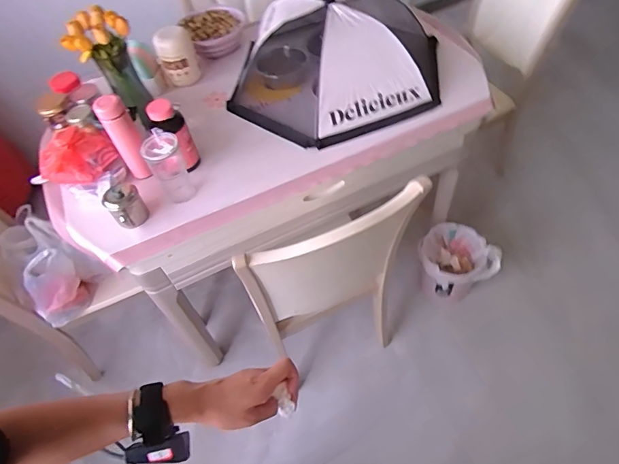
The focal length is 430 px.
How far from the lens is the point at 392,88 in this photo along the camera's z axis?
3.624 ft

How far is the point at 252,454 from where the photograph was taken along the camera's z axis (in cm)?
138.8

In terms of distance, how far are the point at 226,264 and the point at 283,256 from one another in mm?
437

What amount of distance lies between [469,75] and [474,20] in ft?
2.10

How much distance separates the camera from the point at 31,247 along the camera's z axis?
4.046 ft

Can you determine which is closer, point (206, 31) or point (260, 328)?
point (206, 31)

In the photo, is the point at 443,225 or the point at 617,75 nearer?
the point at 443,225

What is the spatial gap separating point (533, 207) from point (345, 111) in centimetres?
129.0

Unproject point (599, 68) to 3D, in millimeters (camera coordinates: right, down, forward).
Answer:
(1304, -735, 1920)

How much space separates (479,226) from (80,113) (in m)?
1.63

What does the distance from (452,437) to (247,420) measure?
40.67 inches

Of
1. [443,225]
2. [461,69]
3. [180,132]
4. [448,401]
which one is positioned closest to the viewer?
[180,132]

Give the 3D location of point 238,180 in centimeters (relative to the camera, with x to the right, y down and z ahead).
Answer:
(-18.3, -13.2, 109.9)

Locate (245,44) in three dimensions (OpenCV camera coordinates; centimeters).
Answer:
(-20.7, -60.2, 137.3)

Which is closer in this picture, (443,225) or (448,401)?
(448,401)

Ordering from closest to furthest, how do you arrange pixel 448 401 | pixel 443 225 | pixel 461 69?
pixel 461 69, pixel 448 401, pixel 443 225

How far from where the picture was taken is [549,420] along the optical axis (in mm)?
1718

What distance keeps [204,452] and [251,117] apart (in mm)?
1066

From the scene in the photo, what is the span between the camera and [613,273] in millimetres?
1834

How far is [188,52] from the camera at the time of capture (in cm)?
126.0

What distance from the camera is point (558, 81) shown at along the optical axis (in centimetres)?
197.8

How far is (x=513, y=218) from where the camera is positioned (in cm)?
197.8

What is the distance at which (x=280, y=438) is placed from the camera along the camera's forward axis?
1.41 metres
